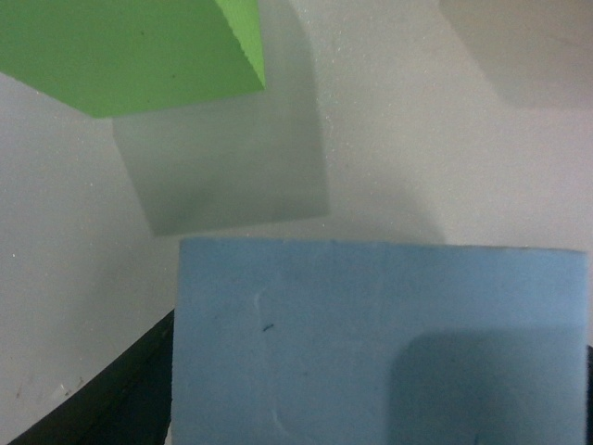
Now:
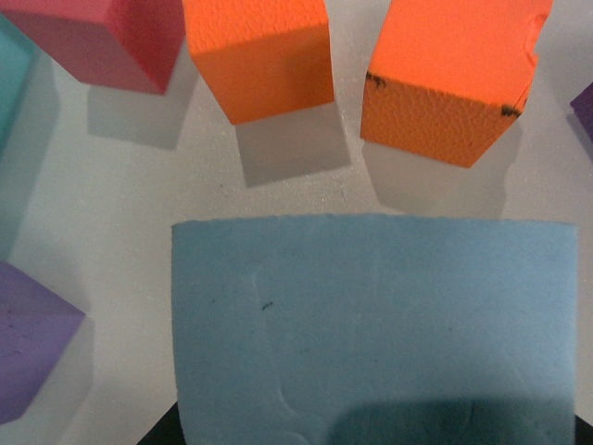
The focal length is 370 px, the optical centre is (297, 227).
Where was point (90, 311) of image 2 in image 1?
out of view
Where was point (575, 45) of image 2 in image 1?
out of view
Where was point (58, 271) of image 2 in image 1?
out of view
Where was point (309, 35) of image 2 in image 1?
out of view
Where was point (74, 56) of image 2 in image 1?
out of view
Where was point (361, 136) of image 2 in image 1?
out of view
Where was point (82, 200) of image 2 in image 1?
out of view
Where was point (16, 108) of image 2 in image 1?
out of view
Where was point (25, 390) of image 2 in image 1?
out of view
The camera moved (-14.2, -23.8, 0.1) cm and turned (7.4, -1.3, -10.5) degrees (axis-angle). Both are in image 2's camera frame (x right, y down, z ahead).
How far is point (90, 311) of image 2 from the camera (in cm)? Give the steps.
Match in image 1: out of view, so can't triangulate
Depth ≈ 20.3 cm
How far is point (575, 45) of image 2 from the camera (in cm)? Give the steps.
Match in image 1: out of view, so can't triangulate
Depth ≈ 20.0 cm
